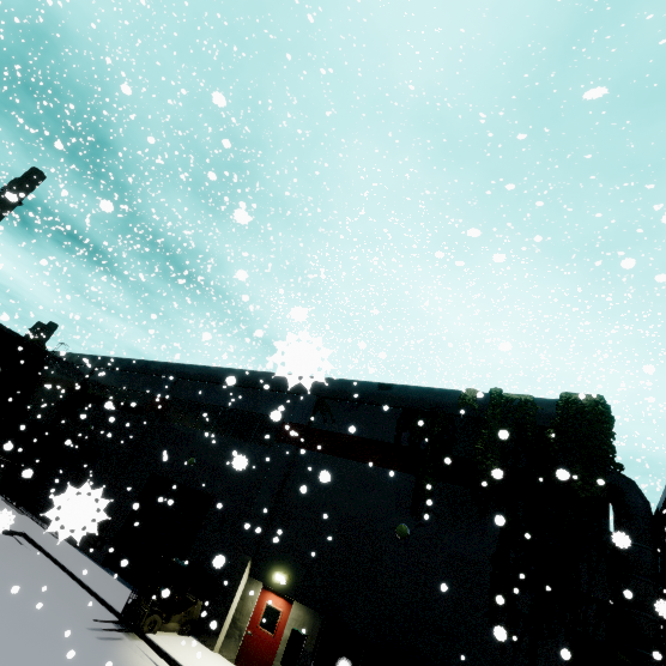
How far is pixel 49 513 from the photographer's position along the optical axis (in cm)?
130

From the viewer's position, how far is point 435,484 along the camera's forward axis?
13051 millimetres

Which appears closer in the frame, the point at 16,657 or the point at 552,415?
the point at 16,657

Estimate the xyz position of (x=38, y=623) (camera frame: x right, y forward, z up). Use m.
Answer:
(-8.32, 10.75, -8.27)

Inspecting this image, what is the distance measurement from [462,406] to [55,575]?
17131mm

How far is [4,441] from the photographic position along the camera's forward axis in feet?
99.4

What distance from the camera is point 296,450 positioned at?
655 inches

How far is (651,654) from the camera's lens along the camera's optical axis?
9541 millimetres

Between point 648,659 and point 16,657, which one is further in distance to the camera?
point 648,659

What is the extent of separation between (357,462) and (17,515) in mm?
20068

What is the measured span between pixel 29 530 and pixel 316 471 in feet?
51.1

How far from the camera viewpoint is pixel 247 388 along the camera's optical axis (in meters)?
20.6

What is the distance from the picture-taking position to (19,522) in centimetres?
1976

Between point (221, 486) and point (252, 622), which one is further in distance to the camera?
point (221, 486)

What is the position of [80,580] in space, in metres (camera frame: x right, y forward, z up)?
(-9.84, 14.85, -9.73)

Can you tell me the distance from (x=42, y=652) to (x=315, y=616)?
7.45 meters

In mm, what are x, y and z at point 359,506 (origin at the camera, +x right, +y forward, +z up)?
(987, 13998, -6402)

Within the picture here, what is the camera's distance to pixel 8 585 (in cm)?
1246

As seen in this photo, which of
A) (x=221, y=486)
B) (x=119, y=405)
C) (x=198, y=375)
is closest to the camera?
(x=221, y=486)

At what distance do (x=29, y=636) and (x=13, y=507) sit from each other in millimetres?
18340

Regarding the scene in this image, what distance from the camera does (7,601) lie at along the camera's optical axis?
11.3 m

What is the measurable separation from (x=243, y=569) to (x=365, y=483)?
5.64 metres

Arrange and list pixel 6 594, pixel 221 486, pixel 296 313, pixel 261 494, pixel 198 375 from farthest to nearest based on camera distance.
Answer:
pixel 198 375, pixel 221 486, pixel 261 494, pixel 6 594, pixel 296 313
